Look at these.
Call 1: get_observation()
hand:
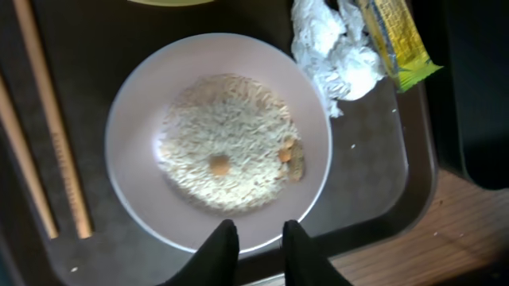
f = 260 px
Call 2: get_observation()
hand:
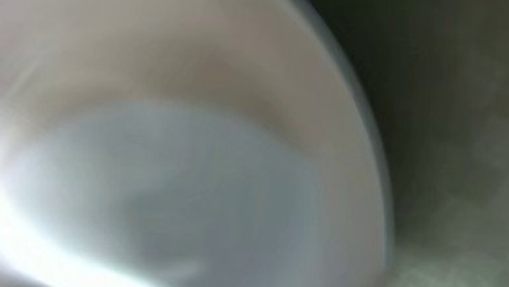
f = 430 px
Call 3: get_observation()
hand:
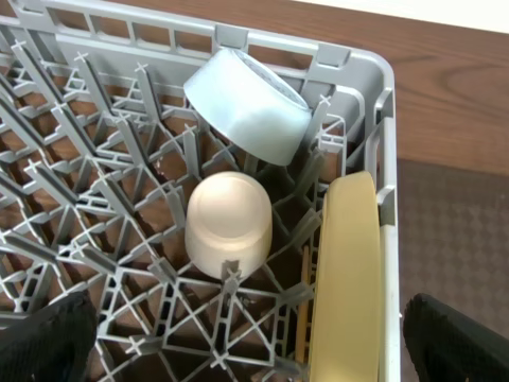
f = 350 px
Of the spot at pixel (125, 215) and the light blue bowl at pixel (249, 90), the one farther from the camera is the spot at pixel (125, 215).
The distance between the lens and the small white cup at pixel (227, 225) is 9.0 in.
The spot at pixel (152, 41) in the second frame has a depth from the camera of 4.6 in.
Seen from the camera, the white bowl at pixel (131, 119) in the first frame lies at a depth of 5.5 in.
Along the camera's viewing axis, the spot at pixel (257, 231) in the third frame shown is 9.0 in out.
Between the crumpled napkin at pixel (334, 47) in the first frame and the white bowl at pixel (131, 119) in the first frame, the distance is 5.1 in.
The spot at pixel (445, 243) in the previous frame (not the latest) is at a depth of 4.5 in.
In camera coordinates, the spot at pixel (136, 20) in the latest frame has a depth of 11.9 in.
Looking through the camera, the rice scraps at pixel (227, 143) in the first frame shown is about 6.5 in away.
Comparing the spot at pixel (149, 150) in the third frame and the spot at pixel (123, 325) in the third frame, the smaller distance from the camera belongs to the spot at pixel (123, 325) in the third frame.
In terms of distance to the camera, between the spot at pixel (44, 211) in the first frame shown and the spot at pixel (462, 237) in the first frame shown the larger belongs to the spot at pixel (462, 237) in the first frame shown.
